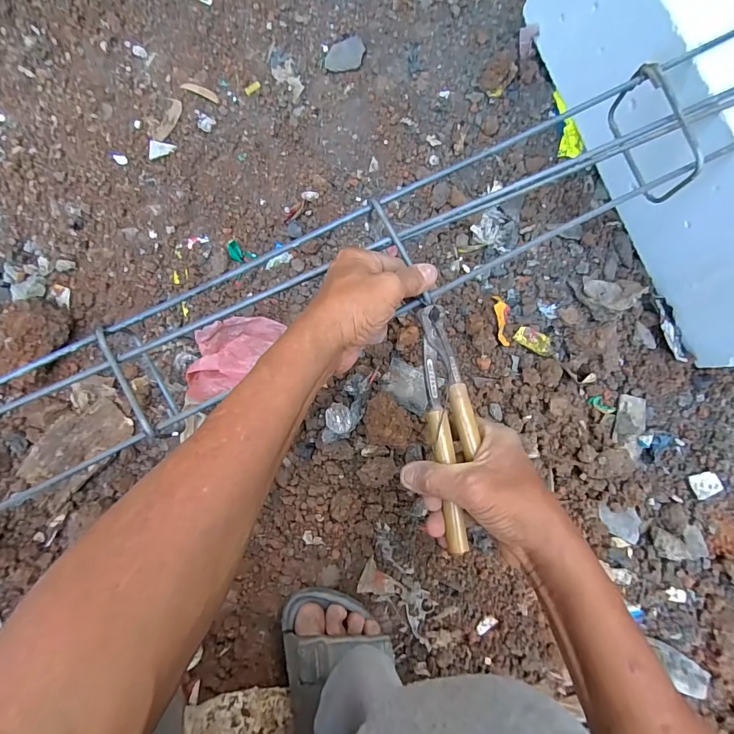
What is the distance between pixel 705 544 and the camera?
1.895 feet

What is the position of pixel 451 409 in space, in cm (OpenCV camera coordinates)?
(7.9, 4.0, 37.9)

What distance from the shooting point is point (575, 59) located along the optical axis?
0.574 metres

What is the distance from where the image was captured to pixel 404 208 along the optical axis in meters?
0.625

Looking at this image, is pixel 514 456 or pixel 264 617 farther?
pixel 264 617

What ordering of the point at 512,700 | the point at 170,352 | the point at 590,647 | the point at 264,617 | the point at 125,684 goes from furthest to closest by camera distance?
the point at 170,352, the point at 264,617, the point at 590,647, the point at 125,684, the point at 512,700

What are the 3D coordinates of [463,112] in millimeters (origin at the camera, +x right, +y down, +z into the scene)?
(149, -395, 634)

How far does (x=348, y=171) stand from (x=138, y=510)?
56.2 centimetres

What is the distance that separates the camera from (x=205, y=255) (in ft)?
2.023

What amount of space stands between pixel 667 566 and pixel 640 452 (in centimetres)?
16.0

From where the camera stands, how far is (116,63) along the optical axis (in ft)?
2.081

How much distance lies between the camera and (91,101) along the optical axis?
2.051ft

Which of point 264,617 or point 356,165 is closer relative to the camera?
point 264,617

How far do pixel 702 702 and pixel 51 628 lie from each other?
812 mm

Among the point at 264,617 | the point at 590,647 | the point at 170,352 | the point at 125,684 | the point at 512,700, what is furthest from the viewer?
the point at 170,352

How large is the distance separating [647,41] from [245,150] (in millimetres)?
527

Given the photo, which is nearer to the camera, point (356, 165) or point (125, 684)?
point (125, 684)

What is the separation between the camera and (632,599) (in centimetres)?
56.5

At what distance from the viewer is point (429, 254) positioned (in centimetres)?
62.0

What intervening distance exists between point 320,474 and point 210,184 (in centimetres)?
46.2

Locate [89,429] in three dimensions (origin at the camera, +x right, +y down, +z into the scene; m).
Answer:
(-0.384, 0.087, 0.566)

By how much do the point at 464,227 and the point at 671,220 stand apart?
0.865ft

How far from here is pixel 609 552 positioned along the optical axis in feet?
1.806
